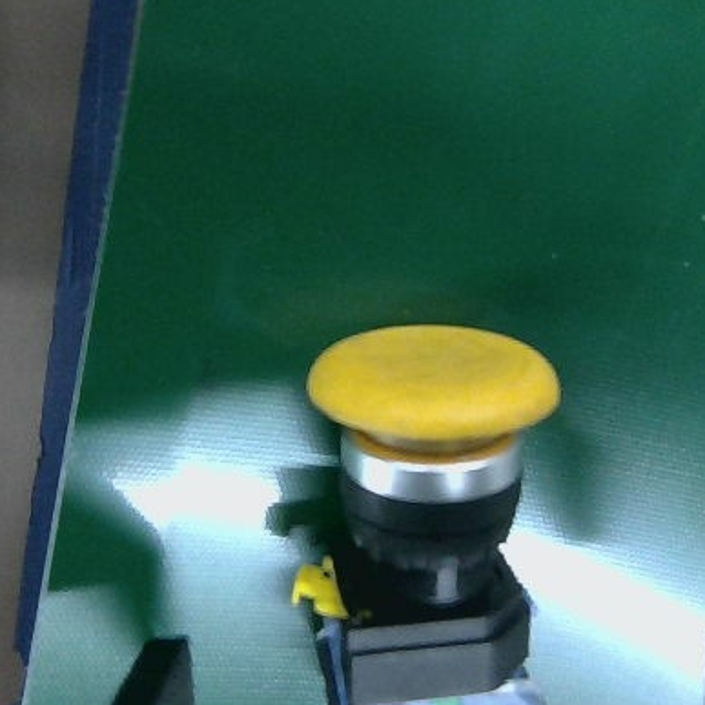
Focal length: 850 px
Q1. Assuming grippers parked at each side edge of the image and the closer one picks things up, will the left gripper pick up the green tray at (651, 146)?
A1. no

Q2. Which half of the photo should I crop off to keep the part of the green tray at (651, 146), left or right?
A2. left

